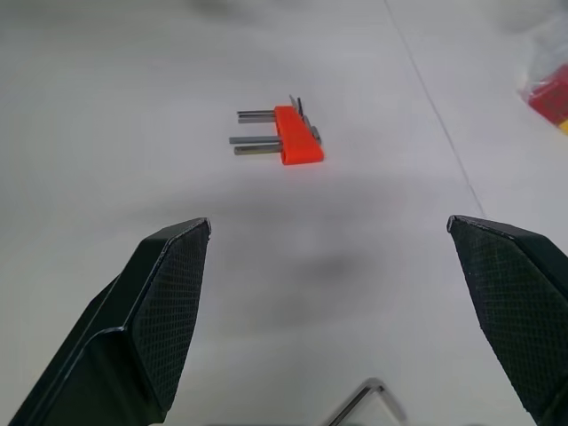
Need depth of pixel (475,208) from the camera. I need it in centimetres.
It's roughly 28 cm from the lens.

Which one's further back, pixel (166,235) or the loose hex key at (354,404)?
Probably the loose hex key at (354,404).

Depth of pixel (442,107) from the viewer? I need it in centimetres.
Maybe 32 cm.

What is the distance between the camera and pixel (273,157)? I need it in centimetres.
It's roughly 25 cm from the lens.

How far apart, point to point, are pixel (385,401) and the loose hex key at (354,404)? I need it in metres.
They're about 0.02 m apart.

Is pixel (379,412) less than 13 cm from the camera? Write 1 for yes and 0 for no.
0

